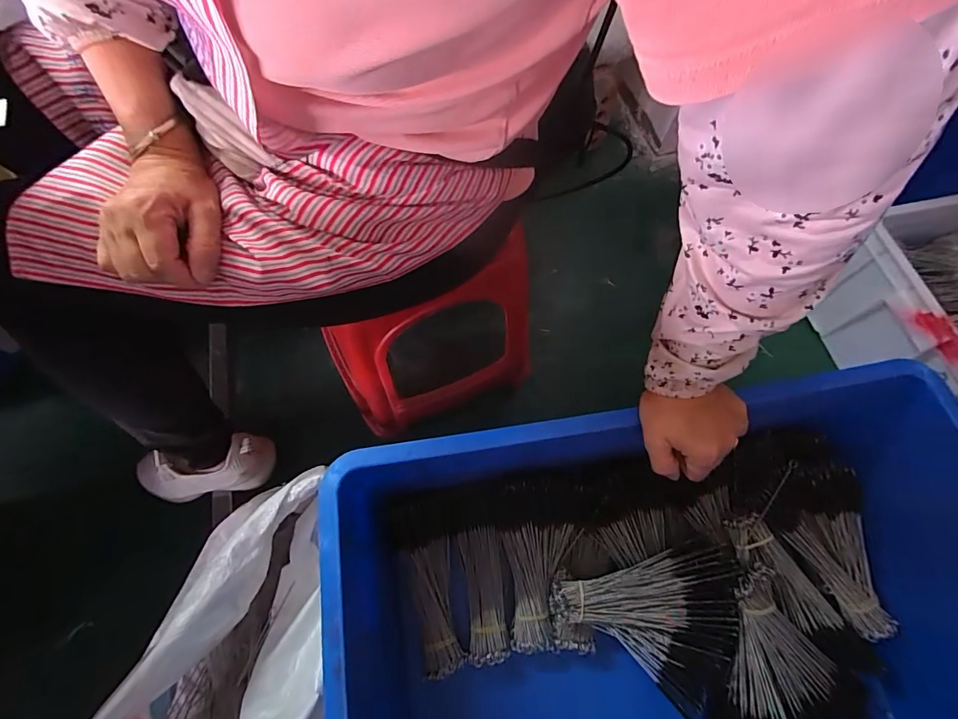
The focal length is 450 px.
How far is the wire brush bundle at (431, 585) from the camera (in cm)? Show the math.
Edge pixels: (420, 491), (433, 680)
Actual size ≈ 22.5 cm
Size in pixels = sqrt((433 - 420)^2 + (680 - 491)^2) = 189 px
Distance from the camera = focal length * actual size / size in pixels = 450 * 22.5 / 189 = 53.6 cm
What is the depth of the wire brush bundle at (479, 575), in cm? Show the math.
Edge pixels: (481, 485), (501, 662)
Actual size ≈ 21.3 cm
Size in pixels = sqrt((501 - 481)^2 + (662 - 485)^2) = 178 px
Distance from the camera = focal length * actual size / size in pixels = 450 * 21.3 / 178 = 53.8 cm
